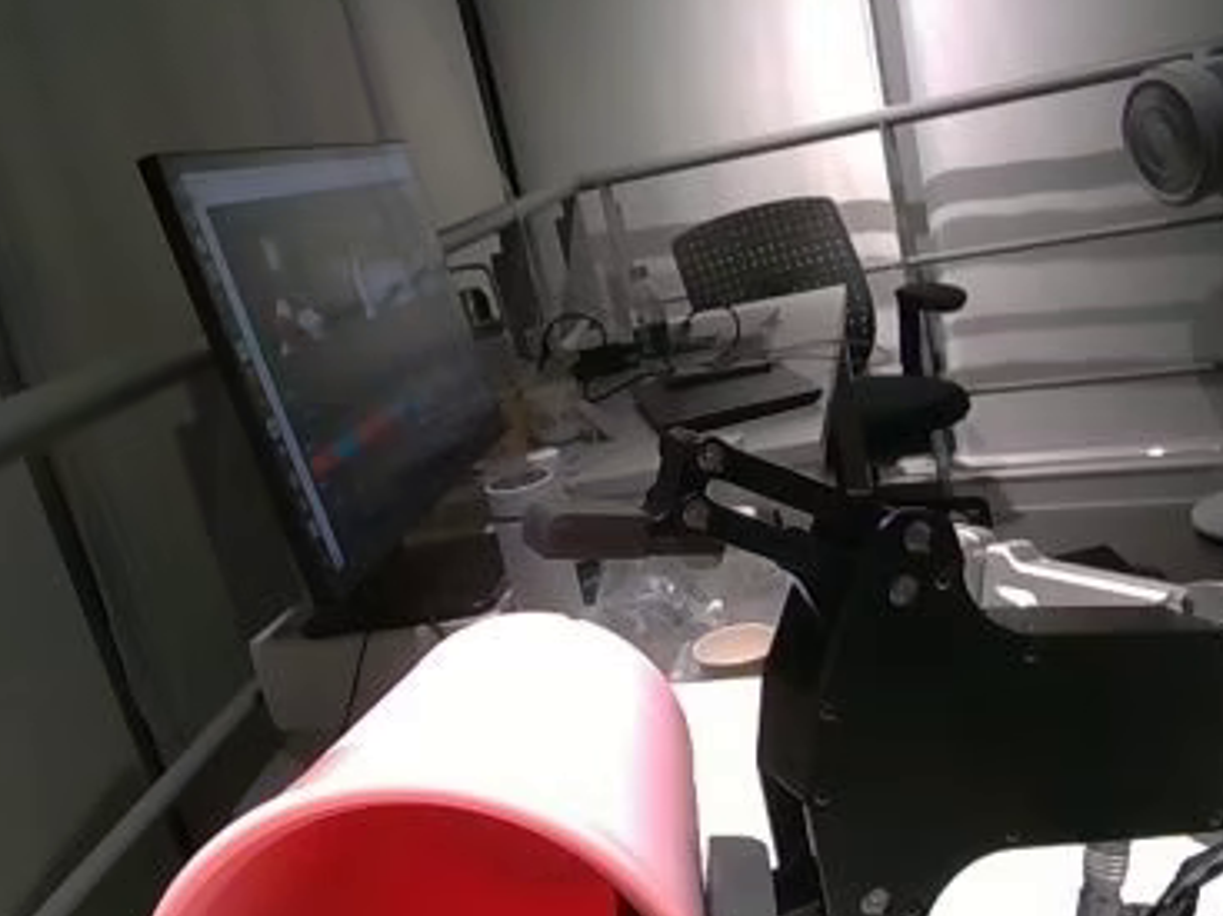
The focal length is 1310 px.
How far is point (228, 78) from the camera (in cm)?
203.8
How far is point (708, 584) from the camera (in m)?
1.21
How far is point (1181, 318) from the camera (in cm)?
311.6
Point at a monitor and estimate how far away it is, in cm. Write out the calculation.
Pixel: (311, 261)
Edges: (269, 150), (416, 525)
Span in pixels = sqrt((416 - 269)**2 + (525 - 150)**2) = 403 px
Actual span ~ 37.7 cm
Distance from the camera = focal length * actual span / span in pixels = 1310 * 37.7 / 403 = 122.5 cm
